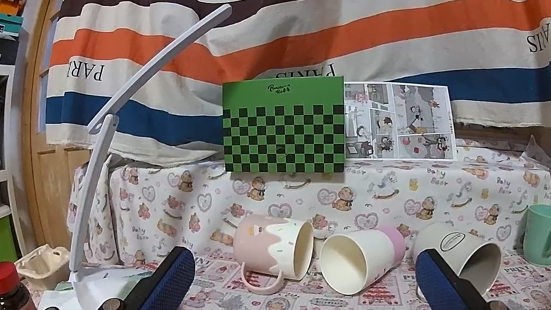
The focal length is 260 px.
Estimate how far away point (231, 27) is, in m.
0.408
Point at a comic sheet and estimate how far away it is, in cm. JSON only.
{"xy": [403, 121], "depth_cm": 46.2}
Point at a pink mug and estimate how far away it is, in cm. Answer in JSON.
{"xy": [273, 251], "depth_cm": 31.4}
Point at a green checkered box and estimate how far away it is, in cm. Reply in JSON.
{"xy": [283, 125], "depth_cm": 35.4}
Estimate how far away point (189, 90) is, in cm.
40.8
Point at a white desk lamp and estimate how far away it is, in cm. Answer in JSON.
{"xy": [104, 153], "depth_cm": 25.2}
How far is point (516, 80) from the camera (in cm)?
33.9
